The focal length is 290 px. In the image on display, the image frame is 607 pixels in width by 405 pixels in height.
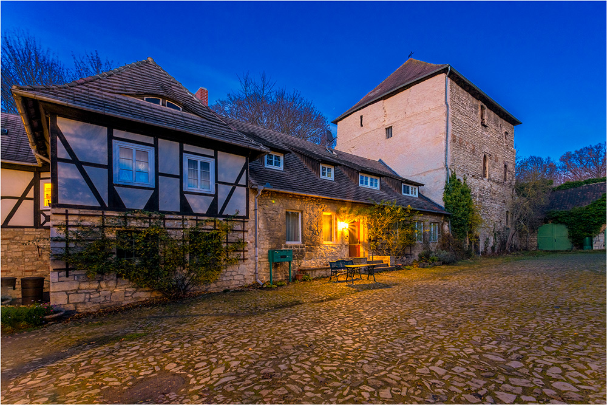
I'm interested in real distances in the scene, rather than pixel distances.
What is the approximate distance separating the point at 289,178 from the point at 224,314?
6.47 m

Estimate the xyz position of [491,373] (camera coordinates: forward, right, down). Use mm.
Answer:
(3412, 2215, 2004)

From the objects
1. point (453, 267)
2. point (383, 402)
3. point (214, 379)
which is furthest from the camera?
point (453, 267)

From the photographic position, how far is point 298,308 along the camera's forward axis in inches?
264

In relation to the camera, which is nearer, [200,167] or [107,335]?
[107,335]

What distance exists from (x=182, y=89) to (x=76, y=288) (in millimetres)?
6838

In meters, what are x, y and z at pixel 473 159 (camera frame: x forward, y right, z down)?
(20.05, 11.76, -2.93)

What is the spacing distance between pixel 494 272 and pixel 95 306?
13753 mm

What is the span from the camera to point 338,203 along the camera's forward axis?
1248 cm

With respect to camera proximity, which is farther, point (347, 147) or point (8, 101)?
point (347, 147)

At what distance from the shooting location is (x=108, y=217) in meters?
7.06

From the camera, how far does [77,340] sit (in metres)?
5.00

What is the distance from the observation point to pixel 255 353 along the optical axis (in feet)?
13.6

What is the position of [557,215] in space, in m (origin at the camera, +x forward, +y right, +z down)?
(24.09, 21.08, 1.11)

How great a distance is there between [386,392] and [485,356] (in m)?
1.72

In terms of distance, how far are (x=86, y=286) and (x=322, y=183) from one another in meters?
8.98

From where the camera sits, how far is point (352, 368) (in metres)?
3.62

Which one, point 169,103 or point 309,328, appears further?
point 169,103

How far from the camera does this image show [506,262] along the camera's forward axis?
52.4 feet

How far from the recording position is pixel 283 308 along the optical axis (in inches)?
266

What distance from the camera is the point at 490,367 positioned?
3555mm

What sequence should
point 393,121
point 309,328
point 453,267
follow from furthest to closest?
point 393,121 → point 453,267 → point 309,328

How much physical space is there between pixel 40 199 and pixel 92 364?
375 inches
